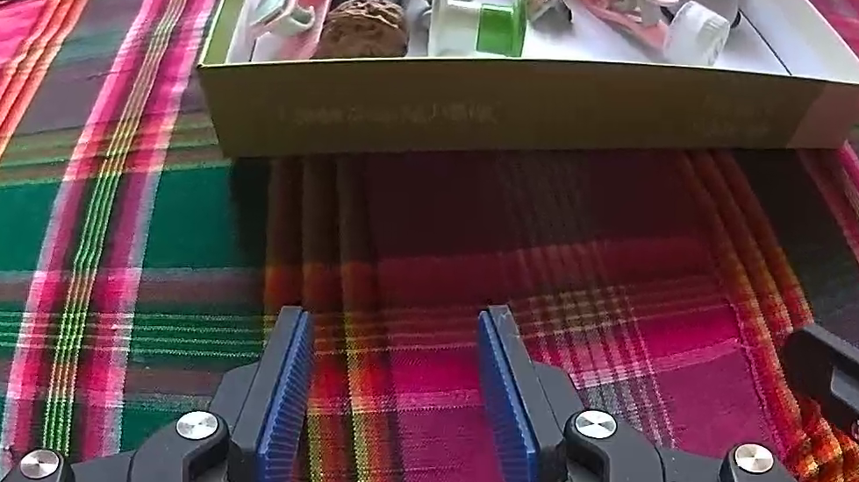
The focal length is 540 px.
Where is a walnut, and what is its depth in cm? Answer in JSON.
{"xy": [366, 25], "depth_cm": 16.9}
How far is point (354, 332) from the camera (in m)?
0.129
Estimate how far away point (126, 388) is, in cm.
11.7
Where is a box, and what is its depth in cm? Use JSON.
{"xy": [785, 81], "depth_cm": 14.0}
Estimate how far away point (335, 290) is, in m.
0.137
